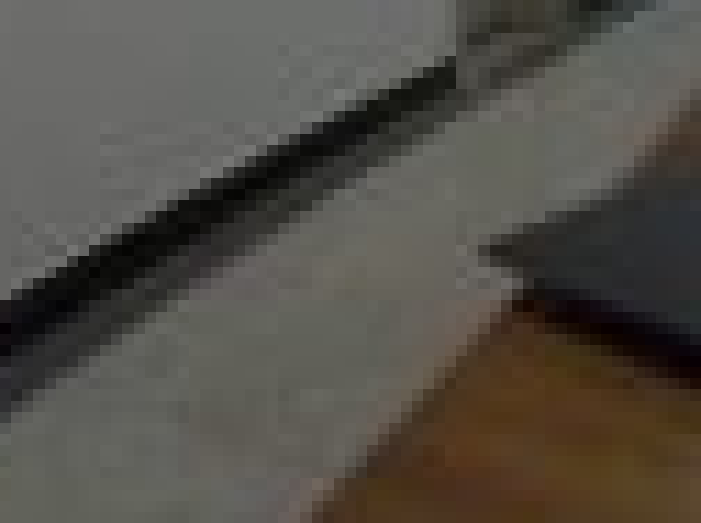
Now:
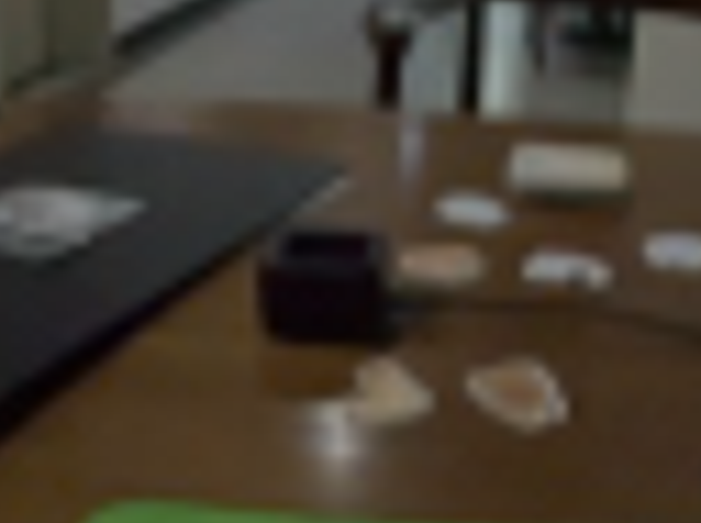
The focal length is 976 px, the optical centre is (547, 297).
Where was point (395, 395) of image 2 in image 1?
out of view
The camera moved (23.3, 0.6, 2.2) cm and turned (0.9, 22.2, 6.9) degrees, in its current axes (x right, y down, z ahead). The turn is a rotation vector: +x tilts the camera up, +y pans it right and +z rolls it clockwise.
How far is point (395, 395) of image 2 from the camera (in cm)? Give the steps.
In image 1: out of view, so can't triangulate
Depth ≈ 35.5 cm
